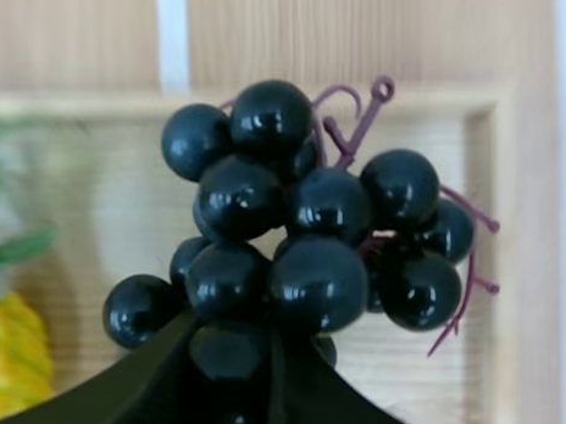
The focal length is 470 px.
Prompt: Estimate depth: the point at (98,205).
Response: 19.5 cm

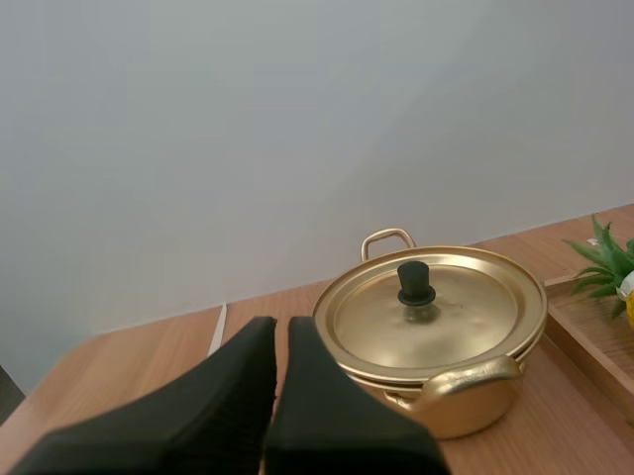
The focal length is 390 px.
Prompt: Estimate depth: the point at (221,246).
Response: 48.7 cm

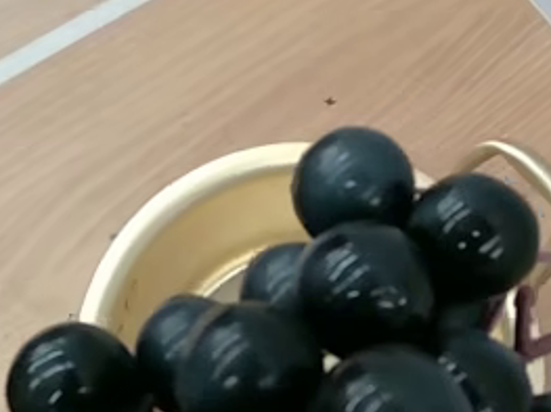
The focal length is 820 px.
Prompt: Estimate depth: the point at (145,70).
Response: 40.9 cm

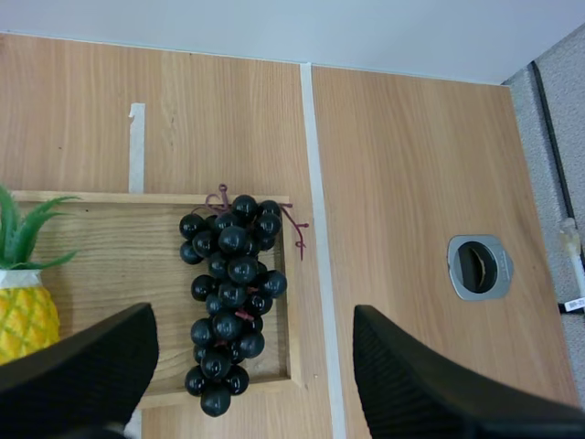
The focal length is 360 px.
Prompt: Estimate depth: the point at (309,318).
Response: 32.0 cm

